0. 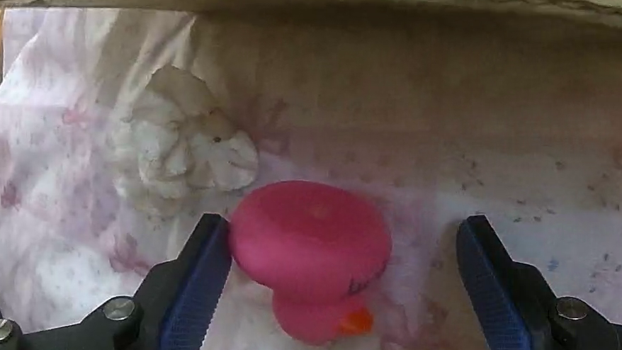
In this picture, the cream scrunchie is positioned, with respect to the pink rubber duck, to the left.
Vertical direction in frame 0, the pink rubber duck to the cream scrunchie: up.
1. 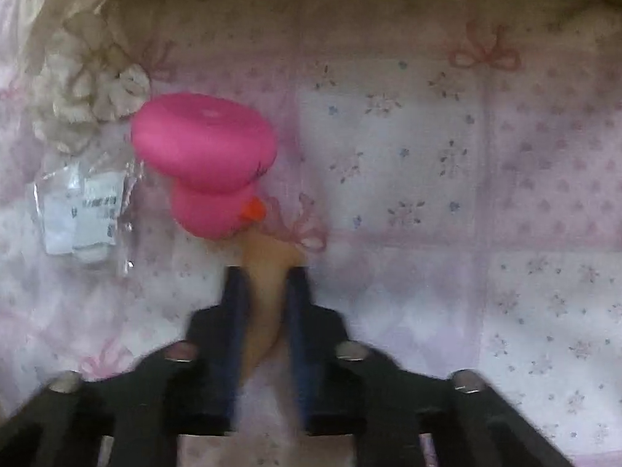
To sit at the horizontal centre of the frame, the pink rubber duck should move right.
